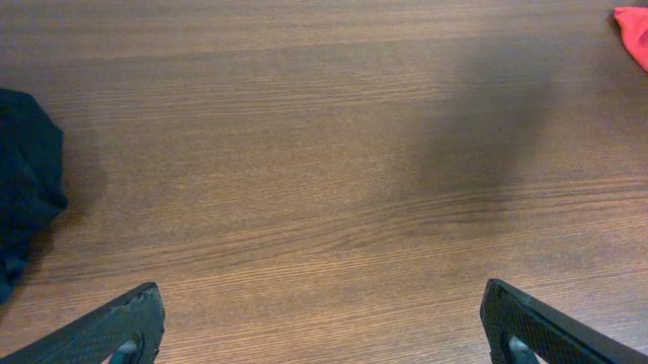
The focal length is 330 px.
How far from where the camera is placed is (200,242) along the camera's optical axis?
0.306m

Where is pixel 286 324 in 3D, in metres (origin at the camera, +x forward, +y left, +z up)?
(0.281, 0.034, -0.121)

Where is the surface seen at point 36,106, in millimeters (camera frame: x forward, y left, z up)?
(325, 288, 76)

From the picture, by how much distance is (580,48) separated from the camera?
482 mm

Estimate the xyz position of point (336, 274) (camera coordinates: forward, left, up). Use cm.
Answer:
(30.3, -1.0, -8.5)

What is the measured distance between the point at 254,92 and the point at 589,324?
0.415 m

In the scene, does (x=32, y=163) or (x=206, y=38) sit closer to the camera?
(x=32, y=163)

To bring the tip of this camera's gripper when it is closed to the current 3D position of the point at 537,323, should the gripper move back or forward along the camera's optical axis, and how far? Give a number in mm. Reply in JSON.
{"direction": "back", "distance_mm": 24}

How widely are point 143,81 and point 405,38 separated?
1.127ft

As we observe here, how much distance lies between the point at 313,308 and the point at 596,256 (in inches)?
11.48

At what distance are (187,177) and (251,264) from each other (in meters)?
0.113

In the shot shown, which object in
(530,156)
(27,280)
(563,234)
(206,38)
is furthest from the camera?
(206,38)

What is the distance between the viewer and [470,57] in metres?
0.451

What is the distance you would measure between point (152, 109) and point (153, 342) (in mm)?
339

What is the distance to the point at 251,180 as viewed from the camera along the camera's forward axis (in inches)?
13.31

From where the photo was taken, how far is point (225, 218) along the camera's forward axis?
0.318 metres

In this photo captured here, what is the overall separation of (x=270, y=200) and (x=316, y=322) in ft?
0.400

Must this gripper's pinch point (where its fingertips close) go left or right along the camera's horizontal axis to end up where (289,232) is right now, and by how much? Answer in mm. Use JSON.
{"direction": "left", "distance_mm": 34}

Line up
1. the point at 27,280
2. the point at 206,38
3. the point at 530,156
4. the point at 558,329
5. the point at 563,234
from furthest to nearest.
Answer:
1. the point at 206,38
2. the point at 530,156
3. the point at 563,234
4. the point at 27,280
5. the point at 558,329

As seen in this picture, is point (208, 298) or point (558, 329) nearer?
point (558, 329)

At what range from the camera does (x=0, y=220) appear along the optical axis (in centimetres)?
25.6

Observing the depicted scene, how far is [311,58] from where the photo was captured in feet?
1.389

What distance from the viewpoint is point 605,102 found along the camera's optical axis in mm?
435

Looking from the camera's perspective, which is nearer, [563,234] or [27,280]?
[27,280]

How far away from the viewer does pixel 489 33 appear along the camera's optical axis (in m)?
0.478

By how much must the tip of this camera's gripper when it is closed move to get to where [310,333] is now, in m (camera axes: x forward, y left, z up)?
(0.184, 0.012, -0.095)

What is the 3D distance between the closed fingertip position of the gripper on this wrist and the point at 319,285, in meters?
0.211
